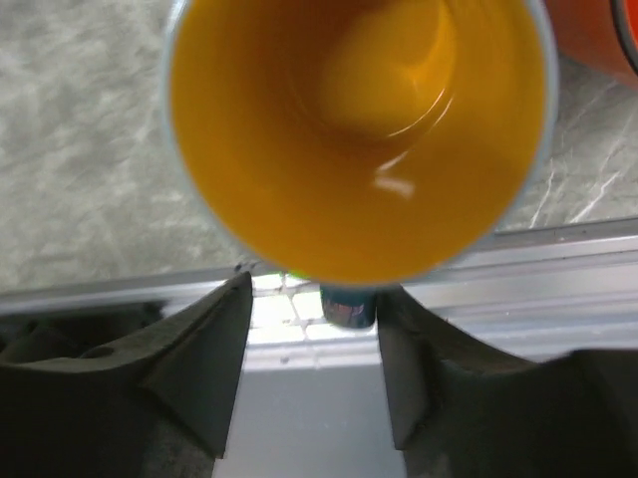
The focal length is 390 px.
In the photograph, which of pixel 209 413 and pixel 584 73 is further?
pixel 584 73

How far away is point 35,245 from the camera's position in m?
0.273

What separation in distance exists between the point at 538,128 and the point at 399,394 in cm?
7.4

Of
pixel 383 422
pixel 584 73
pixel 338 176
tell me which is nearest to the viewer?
pixel 338 176

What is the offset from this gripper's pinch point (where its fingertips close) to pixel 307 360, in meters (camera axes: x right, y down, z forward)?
(-0.009, 0.076, 0.148)

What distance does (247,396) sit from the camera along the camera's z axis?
33.1cm

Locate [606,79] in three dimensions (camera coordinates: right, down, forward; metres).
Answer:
(0.124, -0.070, 0.172)

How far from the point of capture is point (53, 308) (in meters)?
0.304

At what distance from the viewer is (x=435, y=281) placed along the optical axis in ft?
0.797

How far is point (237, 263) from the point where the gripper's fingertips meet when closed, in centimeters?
12.0

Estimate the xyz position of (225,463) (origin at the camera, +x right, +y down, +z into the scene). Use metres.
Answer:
(-0.103, 0.232, 0.398)

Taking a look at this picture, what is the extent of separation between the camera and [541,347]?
25.9 centimetres

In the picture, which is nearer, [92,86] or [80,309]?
[92,86]

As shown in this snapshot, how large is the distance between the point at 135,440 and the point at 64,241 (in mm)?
253

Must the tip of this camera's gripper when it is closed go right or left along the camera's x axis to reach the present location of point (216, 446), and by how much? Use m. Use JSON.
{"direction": "left", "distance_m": 0.025}

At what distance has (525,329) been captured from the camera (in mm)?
252

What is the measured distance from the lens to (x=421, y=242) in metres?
0.101

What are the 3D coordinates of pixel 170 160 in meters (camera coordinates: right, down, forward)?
(-0.089, -0.044, 0.223)

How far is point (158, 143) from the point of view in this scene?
21.8 centimetres

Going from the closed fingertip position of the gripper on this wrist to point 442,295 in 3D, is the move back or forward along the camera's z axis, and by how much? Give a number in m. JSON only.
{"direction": "forward", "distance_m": 0.098}

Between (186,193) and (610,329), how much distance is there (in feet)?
0.902

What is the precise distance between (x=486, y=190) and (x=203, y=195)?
2.69 inches

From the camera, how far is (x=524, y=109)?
0.082 m

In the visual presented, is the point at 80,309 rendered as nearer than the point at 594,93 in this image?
No

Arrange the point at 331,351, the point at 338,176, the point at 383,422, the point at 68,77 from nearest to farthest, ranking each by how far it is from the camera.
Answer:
the point at 338,176 < the point at 68,77 < the point at 331,351 < the point at 383,422

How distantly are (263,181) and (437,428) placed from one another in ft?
0.248

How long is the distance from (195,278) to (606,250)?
0.252m
